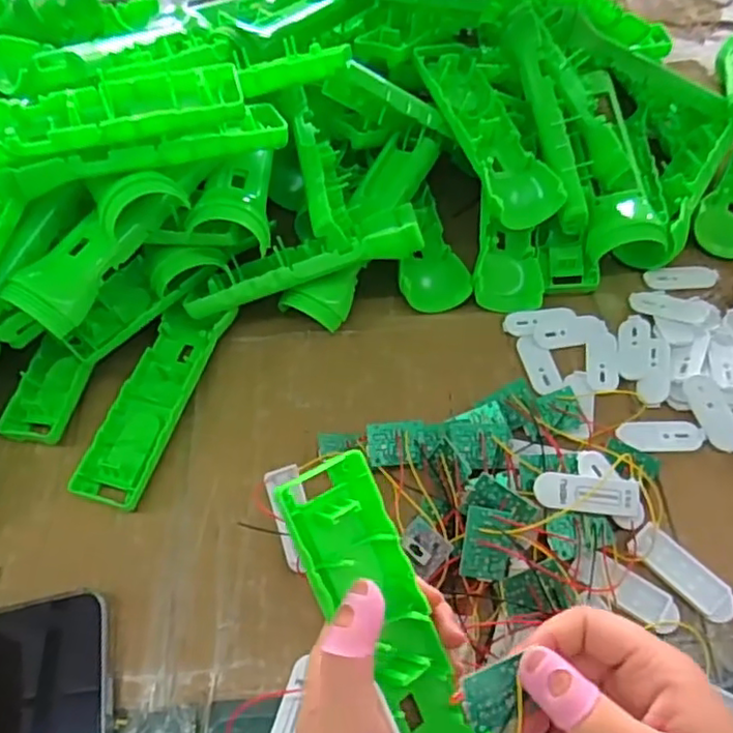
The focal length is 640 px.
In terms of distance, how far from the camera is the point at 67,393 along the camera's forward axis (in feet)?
1.360

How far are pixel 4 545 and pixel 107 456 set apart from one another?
78 mm

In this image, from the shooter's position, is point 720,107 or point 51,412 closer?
point 51,412

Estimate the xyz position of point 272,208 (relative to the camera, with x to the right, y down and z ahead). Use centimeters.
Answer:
(-7.5, -12.6, 51.4)

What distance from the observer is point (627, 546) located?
0.357 meters

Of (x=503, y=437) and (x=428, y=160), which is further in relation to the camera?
(x=428, y=160)

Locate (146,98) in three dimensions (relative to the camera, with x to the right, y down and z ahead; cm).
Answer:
(-12.7, -15.5, 37.2)

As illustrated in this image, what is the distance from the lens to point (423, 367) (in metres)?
0.437

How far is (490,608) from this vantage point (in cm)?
34.5

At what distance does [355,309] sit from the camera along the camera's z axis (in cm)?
46.3

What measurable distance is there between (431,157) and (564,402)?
0.203m

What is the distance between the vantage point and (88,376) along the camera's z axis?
42.8 cm

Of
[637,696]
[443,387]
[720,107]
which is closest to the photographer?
[637,696]

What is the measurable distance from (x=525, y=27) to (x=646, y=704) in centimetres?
42.4

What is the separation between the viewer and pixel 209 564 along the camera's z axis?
0.369 metres

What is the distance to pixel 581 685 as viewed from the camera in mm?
244

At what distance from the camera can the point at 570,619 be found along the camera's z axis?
266 mm

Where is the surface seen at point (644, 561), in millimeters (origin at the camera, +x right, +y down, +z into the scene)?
(152, 107, 352)

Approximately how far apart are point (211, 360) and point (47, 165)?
0.511ft

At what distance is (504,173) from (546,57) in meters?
0.089

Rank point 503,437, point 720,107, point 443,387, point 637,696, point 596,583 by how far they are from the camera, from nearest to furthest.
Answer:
point 637,696
point 596,583
point 503,437
point 443,387
point 720,107

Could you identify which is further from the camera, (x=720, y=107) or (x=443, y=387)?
(x=720, y=107)

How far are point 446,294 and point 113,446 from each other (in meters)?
0.243
